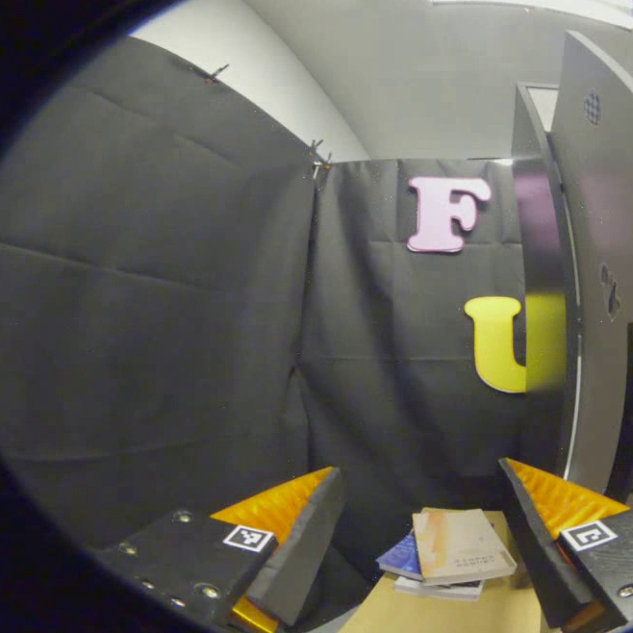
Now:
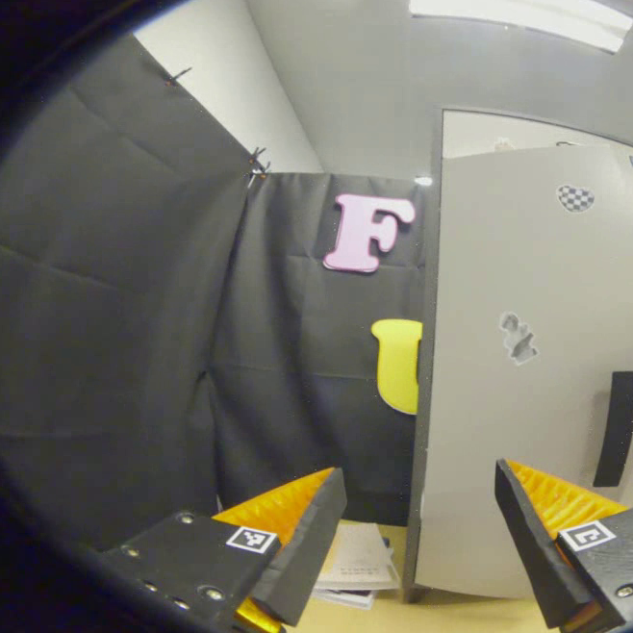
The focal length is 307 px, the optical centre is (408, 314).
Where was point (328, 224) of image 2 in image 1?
[406, 208]
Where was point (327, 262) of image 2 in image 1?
[411, 245]
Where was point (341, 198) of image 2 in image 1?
[414, 181]
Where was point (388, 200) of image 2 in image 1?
[461, 180]
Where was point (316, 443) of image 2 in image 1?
[418, 429]
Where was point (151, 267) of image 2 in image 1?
[228, 262]
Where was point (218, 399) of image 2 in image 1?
[311, 393]
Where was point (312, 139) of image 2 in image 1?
[356, 130]
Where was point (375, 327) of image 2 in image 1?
[468, 306]
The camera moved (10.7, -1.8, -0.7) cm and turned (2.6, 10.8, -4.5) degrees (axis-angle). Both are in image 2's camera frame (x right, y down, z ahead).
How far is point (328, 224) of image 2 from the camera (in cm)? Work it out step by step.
Same point in image 1: (406, 208)
Lens distortion: too large to triangulate
Depth by eye ~ 97.1 cm
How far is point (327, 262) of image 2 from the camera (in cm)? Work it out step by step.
Same point in image 1: (411, 245)
Lens distortion: too large to triangulate
Depth by eye ~ 93.2 cm
